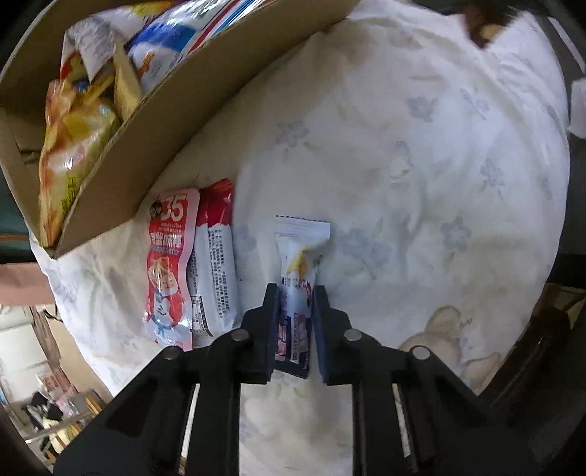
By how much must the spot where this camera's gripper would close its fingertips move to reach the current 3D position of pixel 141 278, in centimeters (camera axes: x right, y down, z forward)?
(-11.0, -0.3, 0.3)

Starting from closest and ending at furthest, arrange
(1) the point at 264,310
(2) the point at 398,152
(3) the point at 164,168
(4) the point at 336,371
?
(4) the point at 336,371 → (1) the point at 264,310 → (2) the point at 398,152 → (3) the point at 164,168

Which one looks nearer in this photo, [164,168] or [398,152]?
[398,152]

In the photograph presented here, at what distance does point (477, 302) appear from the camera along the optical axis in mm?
99

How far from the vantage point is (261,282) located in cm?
12.2

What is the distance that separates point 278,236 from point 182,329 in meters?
0.08

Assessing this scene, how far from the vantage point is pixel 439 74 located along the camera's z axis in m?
0.11

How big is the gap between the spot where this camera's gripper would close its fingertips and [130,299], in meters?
0.13

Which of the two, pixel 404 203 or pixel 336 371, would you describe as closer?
pixel 336 371

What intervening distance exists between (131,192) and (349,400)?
0.19m

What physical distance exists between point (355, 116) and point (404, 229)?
7.3 cm

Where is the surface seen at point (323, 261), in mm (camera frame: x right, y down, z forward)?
(15, 14, 118)

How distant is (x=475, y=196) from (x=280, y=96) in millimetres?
140

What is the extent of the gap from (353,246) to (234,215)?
0.07 meters

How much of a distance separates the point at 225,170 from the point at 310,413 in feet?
0.53

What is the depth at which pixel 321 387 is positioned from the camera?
0.11 metres

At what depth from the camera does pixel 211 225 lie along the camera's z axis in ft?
0.40

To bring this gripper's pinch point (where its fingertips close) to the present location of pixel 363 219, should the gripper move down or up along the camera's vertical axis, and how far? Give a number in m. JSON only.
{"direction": "up", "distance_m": 0.043}

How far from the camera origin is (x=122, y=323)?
134mm

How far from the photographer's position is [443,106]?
110mm

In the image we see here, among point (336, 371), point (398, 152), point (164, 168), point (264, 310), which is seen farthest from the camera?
point (164, 168)

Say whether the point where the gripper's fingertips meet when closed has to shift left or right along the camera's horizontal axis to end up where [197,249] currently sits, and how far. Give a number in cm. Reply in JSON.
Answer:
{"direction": "left", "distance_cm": 5.5}

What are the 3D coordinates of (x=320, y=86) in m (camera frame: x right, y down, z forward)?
(0.017, -0.097, 0.124)

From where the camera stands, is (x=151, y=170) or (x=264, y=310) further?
(x=151, y=170)

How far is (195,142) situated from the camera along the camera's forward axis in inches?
5.24

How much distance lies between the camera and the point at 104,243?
14.0 cm

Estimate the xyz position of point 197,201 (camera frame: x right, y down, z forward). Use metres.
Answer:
(-0.056, -0.019, 0.122)
